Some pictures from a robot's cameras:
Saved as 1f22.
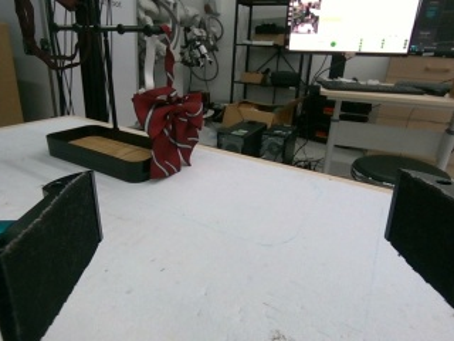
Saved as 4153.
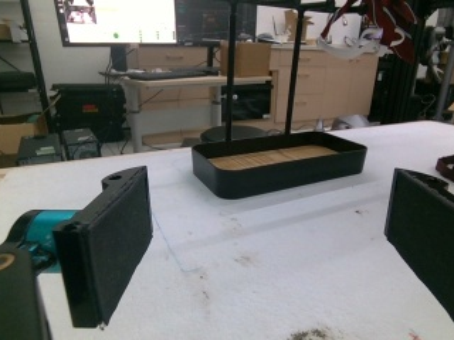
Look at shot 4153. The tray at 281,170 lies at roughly 31 cm from the camera.
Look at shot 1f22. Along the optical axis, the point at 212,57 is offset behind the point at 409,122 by 108 cm.
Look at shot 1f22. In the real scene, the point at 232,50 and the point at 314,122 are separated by 124 cm, point to point.
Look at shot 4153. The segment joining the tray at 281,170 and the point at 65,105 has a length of 259 cm.
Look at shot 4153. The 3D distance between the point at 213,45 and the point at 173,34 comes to 26 cm.
